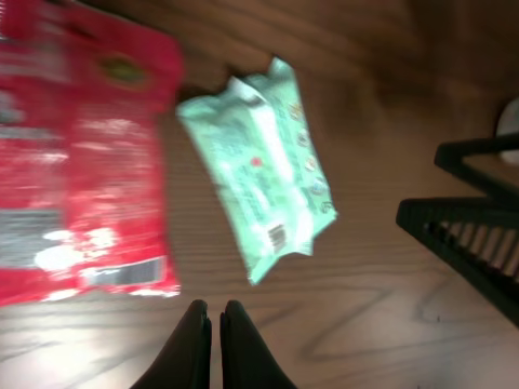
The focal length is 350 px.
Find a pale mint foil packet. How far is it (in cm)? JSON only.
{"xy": [247, 128], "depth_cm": 21.3}
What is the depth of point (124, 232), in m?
0.184
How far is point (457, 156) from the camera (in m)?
0.229
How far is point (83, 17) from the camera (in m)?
0.177
